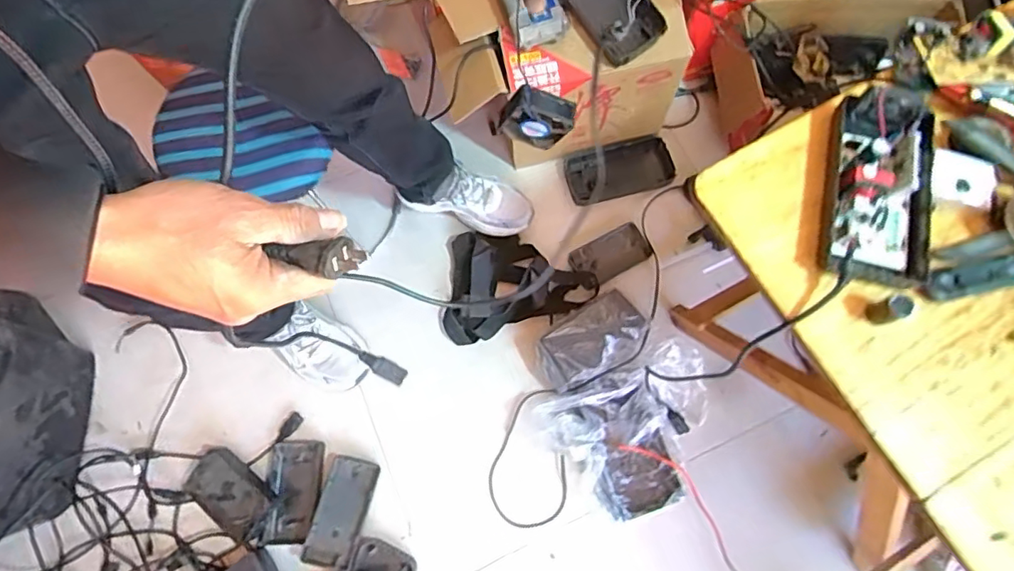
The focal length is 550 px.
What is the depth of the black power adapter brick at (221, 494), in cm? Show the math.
Opposite edges: (198, 460), (260, 522)
True size ~ 14.9 cm
Apparent size = sqrt((260 - 198)**2 + (522 - 460)**2) = 88 px
Depth = focal length * true size / apparent size = 550 * 14.9 / 88 = 93.1 cm
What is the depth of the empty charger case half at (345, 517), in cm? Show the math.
Opposite edges: (358, 458), (322, 567)
True size ~ 19.2 cm
Apparent size = sqrt((358 - 322)**2 + (567 - 458)**2) = 115 px
Depth = focal length * true size / apparent size = 550 * 19.2 / 115 = 91.8 cm
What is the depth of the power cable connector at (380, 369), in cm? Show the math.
Opposite edges: (359, 354), (405, 379)
True size ~ 6.7 cm
Apparent size = sqrt((405 - 359)**2 + (379 - 354)**2) = 52 px
Depth = focal length * true size / apparent size = 550 * 6.7 / 52 = 70.9 cm
